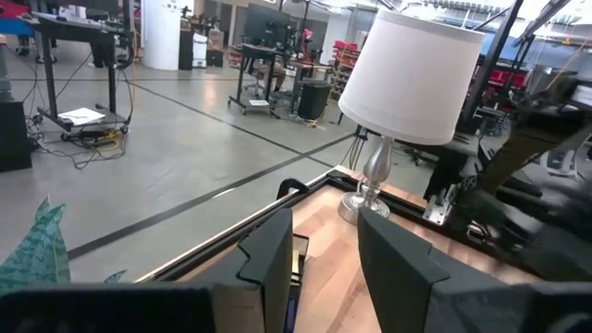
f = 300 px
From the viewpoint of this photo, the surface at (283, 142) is 375.3 centimetres away.
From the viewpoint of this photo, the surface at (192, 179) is 253.7 centimetres away.
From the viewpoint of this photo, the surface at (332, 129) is 476.6 centimetres away.
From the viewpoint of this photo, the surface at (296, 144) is 377.3 centimetres away.
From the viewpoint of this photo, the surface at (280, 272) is 7.5 centimetres away.
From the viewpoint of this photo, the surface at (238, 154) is 319.5 centimetres away.
